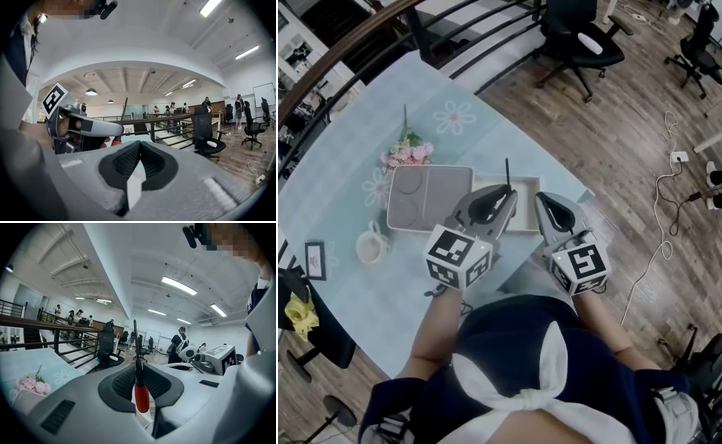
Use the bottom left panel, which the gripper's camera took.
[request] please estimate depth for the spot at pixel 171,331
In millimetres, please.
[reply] 5477
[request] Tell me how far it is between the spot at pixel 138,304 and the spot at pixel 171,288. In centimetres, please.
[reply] 276.5
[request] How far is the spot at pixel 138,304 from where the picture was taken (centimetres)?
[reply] 484.9
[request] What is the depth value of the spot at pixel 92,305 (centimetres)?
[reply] 493.8
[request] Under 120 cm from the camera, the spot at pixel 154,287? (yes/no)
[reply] No.
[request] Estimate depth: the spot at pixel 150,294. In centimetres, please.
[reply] 342.7
